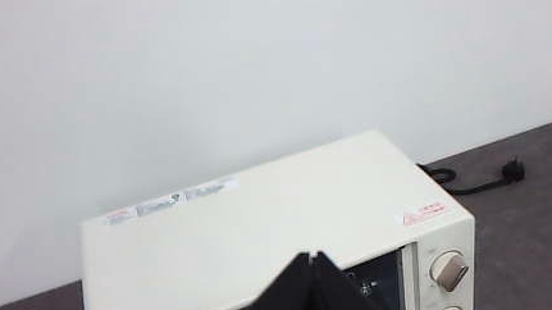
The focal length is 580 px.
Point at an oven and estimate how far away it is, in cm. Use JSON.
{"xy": [277, 245], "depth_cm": 54.6}
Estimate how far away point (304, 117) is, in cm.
87.7
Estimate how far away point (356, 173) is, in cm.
63.1
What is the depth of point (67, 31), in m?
0.708
